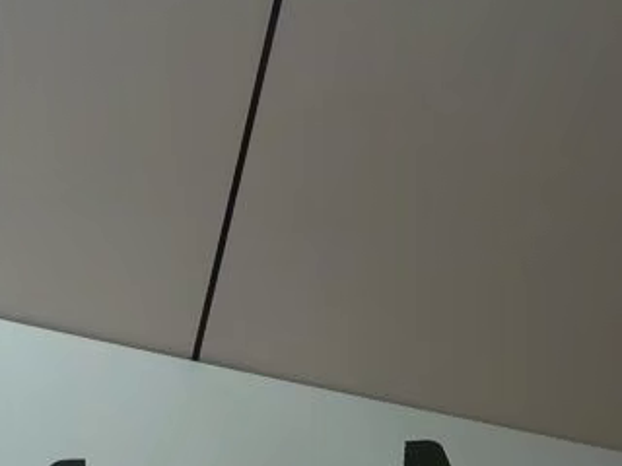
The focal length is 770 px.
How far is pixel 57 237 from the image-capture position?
0.518m

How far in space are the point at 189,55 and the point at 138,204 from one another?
0.357ft

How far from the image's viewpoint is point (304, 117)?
19.27 inches

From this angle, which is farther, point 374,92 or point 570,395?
point 570,395

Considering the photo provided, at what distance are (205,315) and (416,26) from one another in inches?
9.78

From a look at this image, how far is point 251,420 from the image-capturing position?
1.764 ft

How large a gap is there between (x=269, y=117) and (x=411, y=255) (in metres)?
0.141

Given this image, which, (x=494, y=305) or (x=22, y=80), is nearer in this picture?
(x=22, y=80)

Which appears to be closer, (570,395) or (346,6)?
(346,6)

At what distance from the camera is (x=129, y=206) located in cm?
51.1

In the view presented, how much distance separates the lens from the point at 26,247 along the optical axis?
1.703ft

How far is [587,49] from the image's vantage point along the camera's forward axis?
0.480m

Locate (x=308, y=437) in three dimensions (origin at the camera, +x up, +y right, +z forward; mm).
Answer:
(-146, -3, 541)

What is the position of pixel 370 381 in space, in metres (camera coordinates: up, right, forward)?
(-0.114, 0.044, 0.589)

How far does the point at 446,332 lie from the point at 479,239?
7.9 centimetres

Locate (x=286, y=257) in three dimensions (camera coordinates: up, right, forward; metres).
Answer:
(-0.017, -0.018, 0.536)

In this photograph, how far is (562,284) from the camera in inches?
22.01

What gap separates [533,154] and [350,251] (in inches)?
5.31

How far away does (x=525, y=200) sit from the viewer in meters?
0.525

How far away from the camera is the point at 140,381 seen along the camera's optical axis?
1.741 feet

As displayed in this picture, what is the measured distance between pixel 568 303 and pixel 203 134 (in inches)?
11.35
